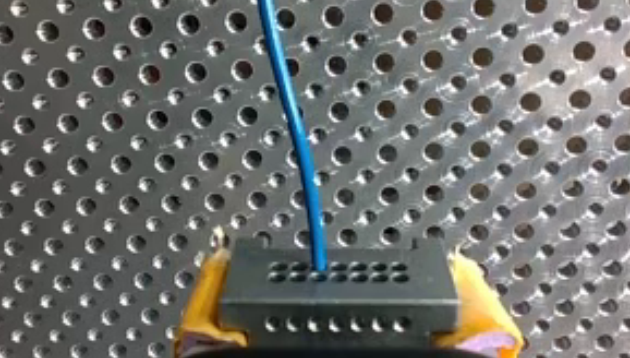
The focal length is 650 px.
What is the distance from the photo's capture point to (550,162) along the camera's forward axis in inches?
11.25

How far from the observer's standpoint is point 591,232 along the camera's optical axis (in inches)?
11.55

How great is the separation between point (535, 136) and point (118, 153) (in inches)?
7.22

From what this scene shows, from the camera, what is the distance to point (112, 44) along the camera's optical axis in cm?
27.9

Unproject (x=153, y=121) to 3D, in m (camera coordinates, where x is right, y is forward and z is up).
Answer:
(-0.071, 0.293, 0.026)

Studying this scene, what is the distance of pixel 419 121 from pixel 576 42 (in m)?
0.070

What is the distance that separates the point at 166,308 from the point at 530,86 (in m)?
0.200

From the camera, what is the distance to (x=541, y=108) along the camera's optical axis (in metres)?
0.275

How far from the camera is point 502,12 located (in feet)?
0.860

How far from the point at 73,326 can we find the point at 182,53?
0.153 metres

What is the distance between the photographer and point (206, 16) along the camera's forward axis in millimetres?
272

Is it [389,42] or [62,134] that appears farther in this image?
[62,134]

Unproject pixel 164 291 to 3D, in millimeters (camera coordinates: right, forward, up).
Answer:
(-73, 322, -55)

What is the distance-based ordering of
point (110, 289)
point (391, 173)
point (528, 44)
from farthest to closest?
point (110, 289) > point (391, 173) > point (528, 44)

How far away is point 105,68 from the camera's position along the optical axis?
0.288m

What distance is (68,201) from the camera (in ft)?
1.011

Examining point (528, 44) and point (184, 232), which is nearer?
point (528, 44)
